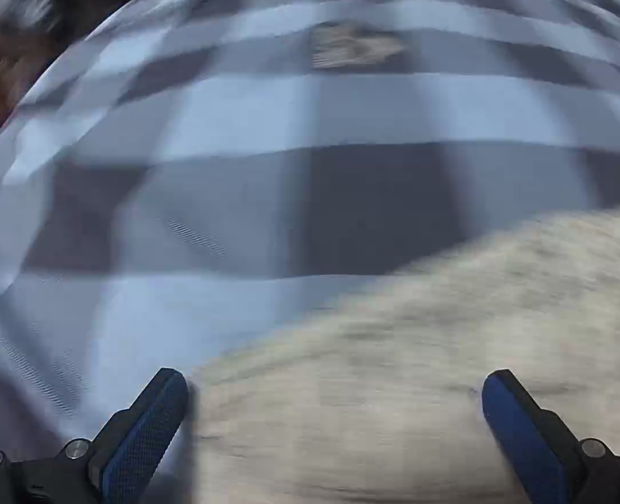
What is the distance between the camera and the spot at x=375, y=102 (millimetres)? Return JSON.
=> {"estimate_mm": 181}
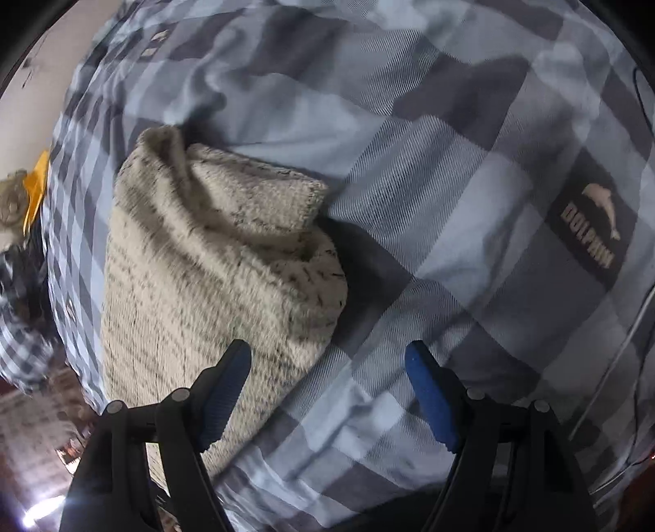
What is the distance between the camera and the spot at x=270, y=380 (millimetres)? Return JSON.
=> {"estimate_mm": 141}
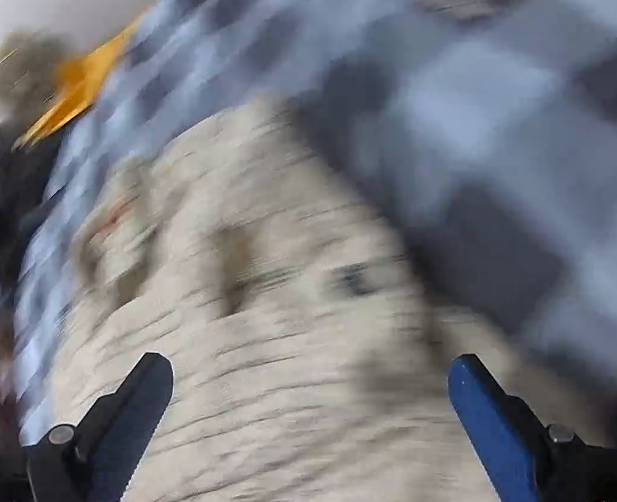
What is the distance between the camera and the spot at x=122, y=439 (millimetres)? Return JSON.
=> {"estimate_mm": 75}
